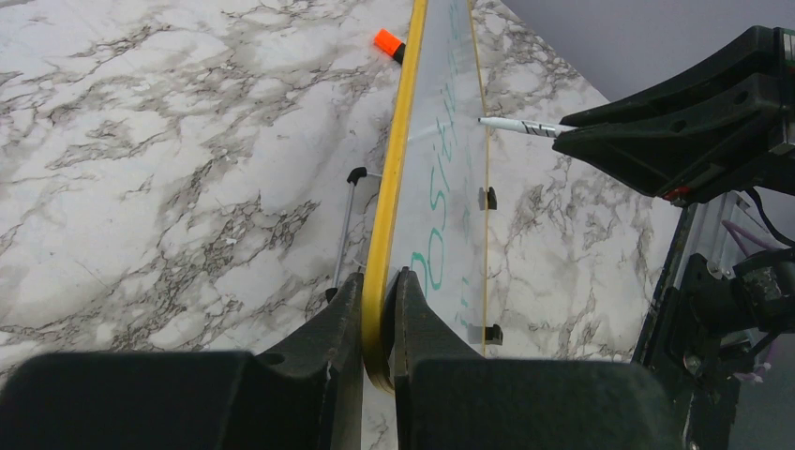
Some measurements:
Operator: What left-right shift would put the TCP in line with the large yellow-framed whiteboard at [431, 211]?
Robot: 2.2 cm right.
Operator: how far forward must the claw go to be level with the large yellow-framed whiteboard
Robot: Around 5.0 cm.
